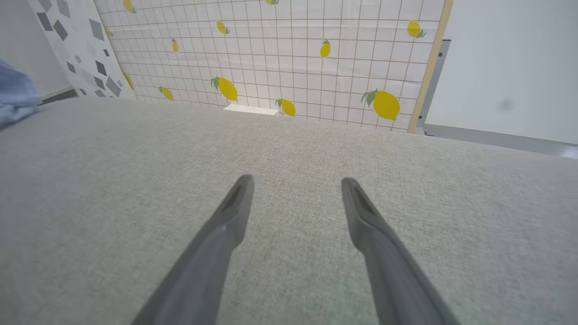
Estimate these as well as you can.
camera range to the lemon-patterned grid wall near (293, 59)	0.718 meters
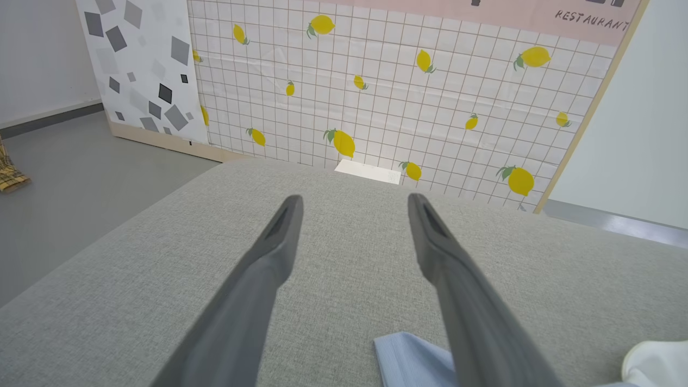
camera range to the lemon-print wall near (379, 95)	0.811 meters
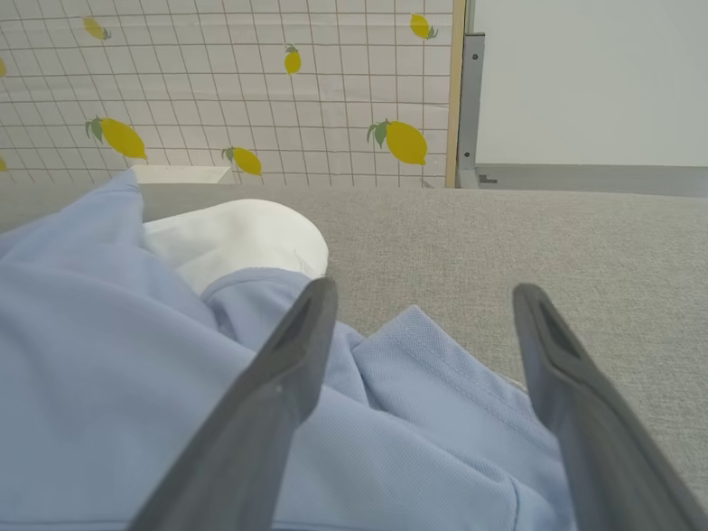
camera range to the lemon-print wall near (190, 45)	0.829 meters
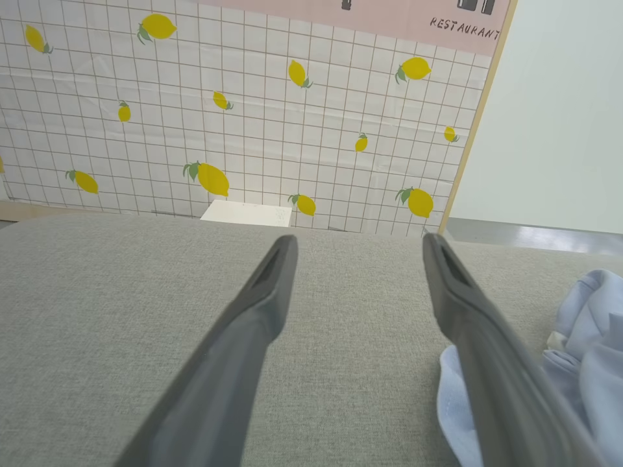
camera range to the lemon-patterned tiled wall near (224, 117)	0.798 meters
